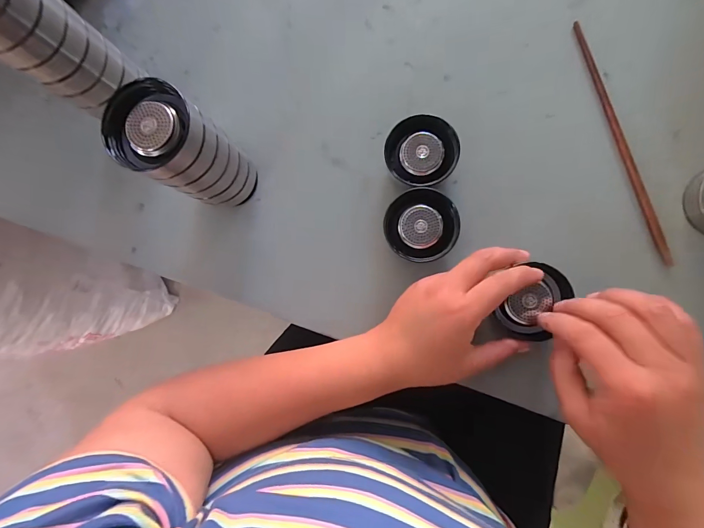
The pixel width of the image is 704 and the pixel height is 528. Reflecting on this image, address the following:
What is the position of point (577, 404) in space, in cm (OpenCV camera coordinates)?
(16.4, 10.2, 24.9)

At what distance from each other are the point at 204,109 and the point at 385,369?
33.7 centimetres

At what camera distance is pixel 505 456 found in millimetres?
428

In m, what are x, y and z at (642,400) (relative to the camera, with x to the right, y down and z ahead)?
(0.178, 0.084, 0.211)

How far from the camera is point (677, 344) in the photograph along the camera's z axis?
21.9 cm

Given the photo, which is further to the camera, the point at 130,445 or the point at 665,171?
the point at 665,171

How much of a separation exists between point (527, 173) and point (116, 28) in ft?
1.63

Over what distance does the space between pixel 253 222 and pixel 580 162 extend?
33.2cm

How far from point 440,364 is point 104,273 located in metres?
0.92

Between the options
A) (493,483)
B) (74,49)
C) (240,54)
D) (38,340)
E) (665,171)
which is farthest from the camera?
(38,340)

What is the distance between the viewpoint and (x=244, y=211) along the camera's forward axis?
0.37 meters

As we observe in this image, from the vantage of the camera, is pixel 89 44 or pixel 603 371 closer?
pixel 603 371

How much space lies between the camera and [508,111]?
341 mm

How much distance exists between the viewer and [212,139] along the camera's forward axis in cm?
28.1

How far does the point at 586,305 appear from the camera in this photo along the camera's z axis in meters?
0.26

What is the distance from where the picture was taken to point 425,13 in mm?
357

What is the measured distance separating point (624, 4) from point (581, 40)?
0.05m

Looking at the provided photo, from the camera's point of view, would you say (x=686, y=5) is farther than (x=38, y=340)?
No

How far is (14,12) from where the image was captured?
234 millimetres

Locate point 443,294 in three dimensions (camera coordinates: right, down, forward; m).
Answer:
(0.075, 0.025, 0.280)

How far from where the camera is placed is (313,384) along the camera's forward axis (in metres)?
0.30

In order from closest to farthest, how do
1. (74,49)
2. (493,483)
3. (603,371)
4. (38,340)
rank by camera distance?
1. (603,371)
2. (74,49)
3. (493,483)
4. (38,340)

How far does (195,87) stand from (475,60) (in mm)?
305
